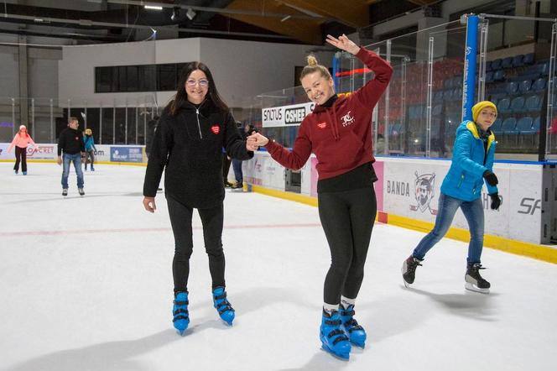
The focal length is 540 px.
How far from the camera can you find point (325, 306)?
8.10ft

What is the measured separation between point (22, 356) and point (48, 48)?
81.9 feet

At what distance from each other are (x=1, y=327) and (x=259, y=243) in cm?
288

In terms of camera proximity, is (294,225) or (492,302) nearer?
(492,302)

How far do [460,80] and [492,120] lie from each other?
2.72 meters

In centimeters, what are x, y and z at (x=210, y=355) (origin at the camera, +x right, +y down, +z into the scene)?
(-30, 76, 241)

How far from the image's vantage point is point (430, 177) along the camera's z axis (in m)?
6.27

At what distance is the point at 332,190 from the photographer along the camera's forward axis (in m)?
2.41

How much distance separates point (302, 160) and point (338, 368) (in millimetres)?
947

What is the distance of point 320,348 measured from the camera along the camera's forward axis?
251 cm

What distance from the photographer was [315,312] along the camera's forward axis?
3.10m

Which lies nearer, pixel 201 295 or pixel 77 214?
pixel 201 295

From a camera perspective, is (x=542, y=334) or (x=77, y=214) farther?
(x=77, y=214)

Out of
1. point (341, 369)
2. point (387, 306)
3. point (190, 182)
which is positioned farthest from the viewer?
point (387, 306)

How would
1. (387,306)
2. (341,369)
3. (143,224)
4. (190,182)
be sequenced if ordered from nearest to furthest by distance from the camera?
1. (341,369)
2. (190,182)
3. (387,306)
4. (143,224)

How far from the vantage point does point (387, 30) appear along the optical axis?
1802 cm

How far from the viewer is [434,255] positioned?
4879mm

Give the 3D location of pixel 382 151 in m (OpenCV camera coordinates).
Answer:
(1.44, -0.47, 7.45)

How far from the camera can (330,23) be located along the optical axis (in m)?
21.9

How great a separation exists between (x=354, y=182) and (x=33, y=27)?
81.7 feet

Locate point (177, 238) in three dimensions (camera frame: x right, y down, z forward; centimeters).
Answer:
(-52, 28, 279)

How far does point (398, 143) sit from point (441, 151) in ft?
2.98

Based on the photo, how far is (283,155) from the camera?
8.37 ft
